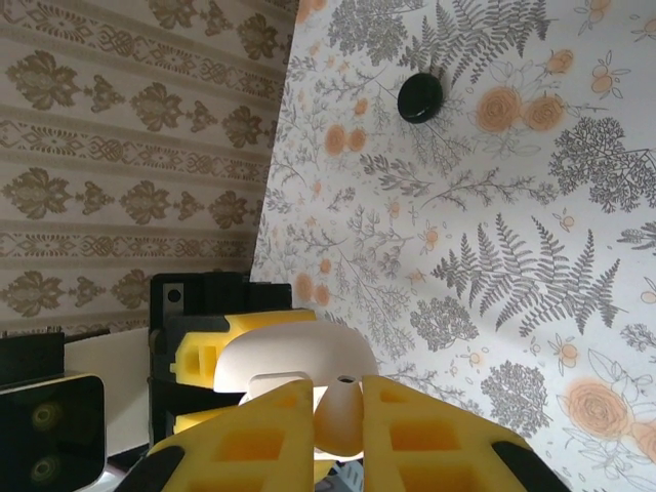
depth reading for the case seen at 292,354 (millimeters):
99
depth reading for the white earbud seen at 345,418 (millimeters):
79
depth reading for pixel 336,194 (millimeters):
512
